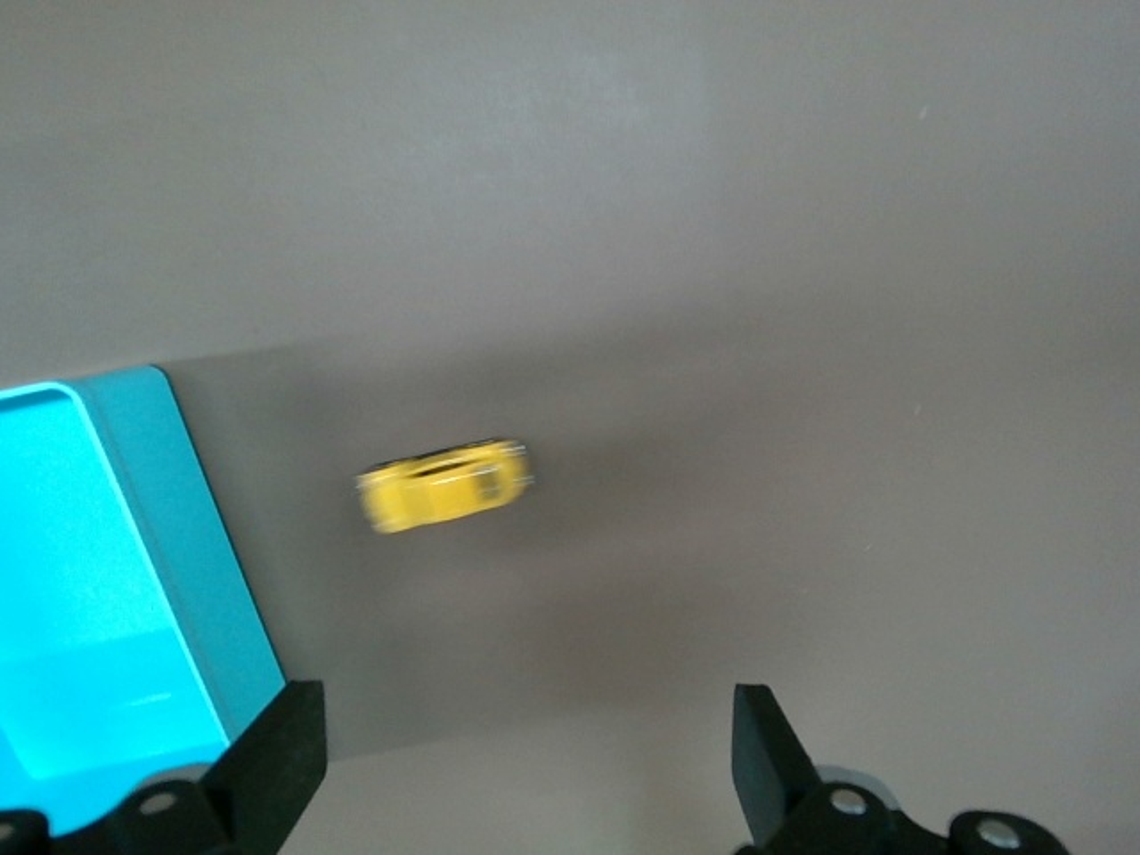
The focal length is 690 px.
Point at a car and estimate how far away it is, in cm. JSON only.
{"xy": [447, 487], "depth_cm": 44.0}
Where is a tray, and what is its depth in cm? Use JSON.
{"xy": [170, 517], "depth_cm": 44.1}
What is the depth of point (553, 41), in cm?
41.0
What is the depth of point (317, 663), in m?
0.535
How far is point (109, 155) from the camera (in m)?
0.417
